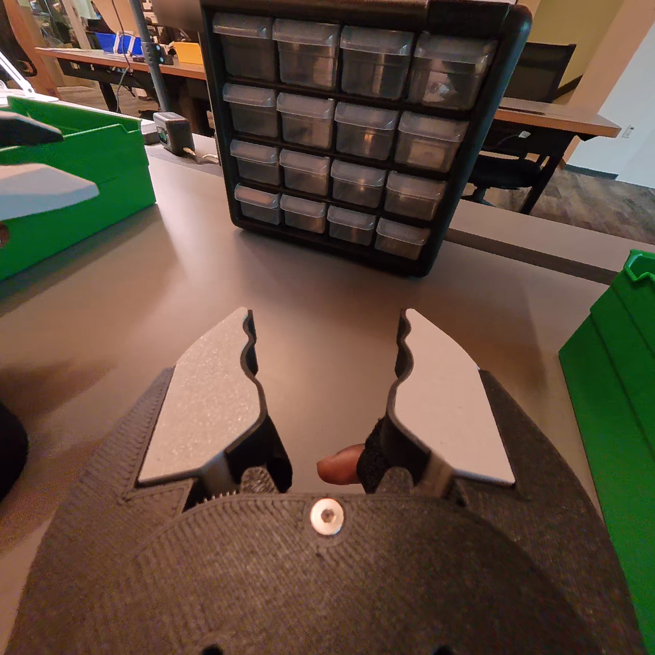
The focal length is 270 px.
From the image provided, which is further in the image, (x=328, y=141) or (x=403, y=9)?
(x=328, y=141)

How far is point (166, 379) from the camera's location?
84mm

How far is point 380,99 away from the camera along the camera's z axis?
0.774 ft

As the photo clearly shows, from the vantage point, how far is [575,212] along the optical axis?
2.475m

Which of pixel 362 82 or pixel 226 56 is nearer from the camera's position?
pixel 362 82

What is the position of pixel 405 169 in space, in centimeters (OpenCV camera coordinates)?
(7.5, -15.1, 26.3)

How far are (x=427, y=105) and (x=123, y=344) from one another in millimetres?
321

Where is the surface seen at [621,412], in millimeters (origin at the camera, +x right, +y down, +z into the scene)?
(186, 54, 174)

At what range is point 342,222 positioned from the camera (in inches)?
12.16

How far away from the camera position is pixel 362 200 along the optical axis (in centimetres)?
29.9

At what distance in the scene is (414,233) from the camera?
294mm

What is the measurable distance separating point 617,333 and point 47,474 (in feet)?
1.238

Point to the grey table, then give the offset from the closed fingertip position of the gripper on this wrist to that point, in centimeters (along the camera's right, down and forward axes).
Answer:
(283, 283), offset (-4.9, -4.1, 16.1)

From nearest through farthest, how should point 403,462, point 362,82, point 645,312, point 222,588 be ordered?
point 222,588 → point 403,462 → point 645,312 → point 362,82

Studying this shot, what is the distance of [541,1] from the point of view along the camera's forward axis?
3.983 m

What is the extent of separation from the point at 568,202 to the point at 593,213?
260 mm

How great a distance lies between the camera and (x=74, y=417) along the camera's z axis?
18.5cm

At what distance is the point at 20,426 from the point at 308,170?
1.008 ft
